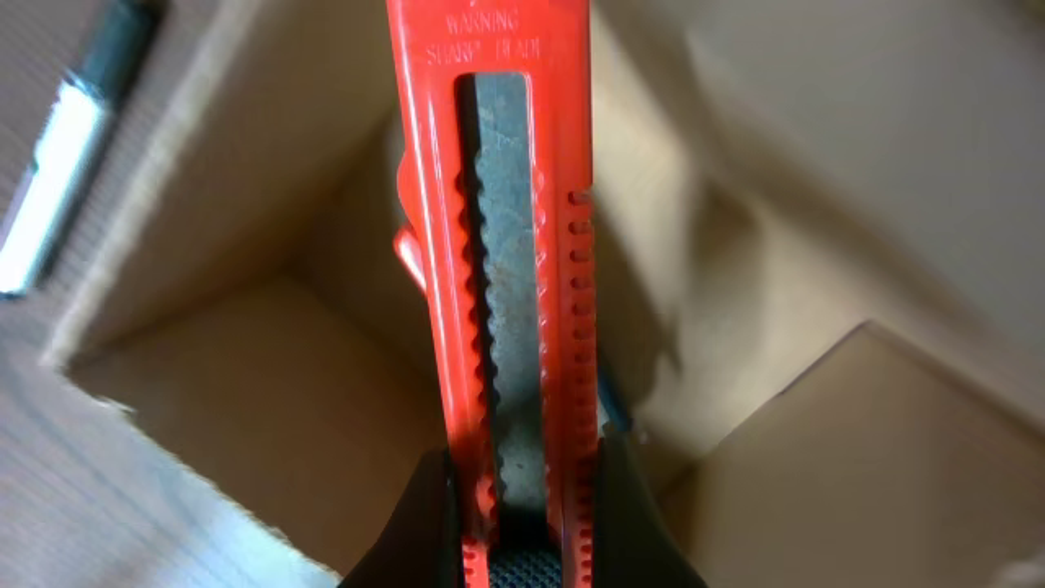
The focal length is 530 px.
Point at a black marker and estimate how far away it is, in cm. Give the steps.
Position in the image: (74, 121)
Opposite edges: (42, 133), (100, 158)
Apparent span = √((100 − 42)² + (158 − 133)²) = 63 px
Actual span ≈ 2.4 cm
Depth = focal length × actual span ÷ apparent span = 530 × 2.4 ÷ 63 = 20.2 cm
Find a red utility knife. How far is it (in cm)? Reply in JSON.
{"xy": [521, 245], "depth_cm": 7.0}
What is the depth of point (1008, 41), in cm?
16.6
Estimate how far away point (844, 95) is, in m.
0.174
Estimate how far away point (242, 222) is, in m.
0.148
